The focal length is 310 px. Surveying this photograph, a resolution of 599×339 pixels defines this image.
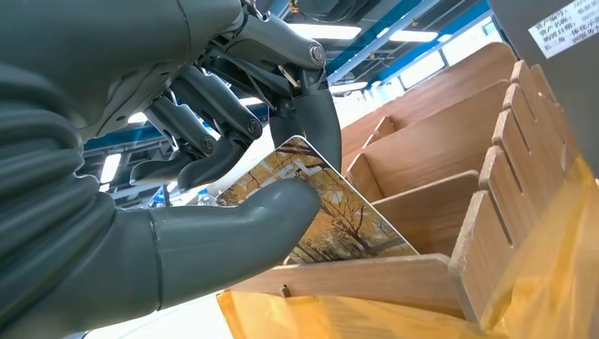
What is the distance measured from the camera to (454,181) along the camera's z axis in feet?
0.34

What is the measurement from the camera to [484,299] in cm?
8.0

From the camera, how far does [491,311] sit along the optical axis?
80mm

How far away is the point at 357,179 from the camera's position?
0.21 metres

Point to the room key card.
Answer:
[333,211]
